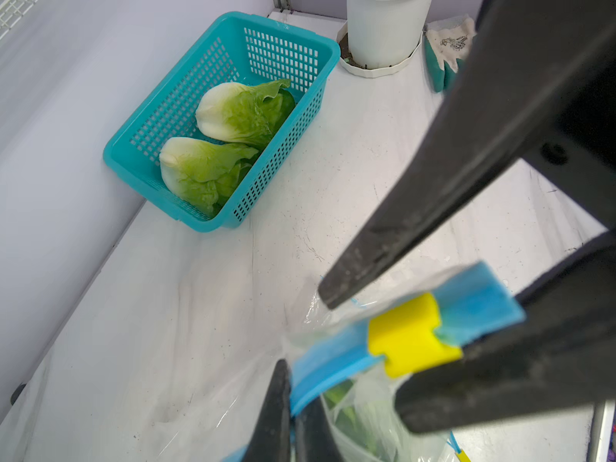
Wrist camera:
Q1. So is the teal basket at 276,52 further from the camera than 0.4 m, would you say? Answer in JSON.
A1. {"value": true}

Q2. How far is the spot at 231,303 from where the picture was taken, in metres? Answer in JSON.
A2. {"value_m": 0.404}

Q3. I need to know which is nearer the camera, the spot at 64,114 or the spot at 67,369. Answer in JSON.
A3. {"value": "spot at 64,114"}

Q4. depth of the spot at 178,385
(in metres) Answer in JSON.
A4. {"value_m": 0.376}

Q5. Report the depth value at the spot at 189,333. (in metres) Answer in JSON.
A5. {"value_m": 0.398}

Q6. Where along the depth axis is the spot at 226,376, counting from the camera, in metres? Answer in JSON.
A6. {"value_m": 0.371}

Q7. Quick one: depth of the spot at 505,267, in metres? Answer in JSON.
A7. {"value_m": 0.369}

